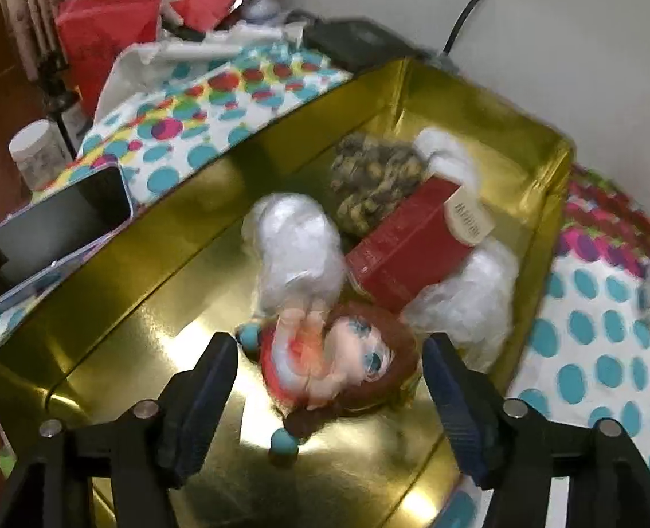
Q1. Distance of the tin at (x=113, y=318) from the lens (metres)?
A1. 0.204 m

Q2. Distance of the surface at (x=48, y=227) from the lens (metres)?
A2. 0.234 m

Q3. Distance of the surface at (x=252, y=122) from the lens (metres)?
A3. 0.346 m

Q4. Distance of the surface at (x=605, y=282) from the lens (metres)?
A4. 0.276 m

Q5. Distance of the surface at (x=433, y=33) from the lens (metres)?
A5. 0.350 m

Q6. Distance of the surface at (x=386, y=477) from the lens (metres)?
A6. 0.172 m

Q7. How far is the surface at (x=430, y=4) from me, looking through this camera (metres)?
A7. 0.323 m

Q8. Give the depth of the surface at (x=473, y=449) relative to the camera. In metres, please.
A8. 0.070 m

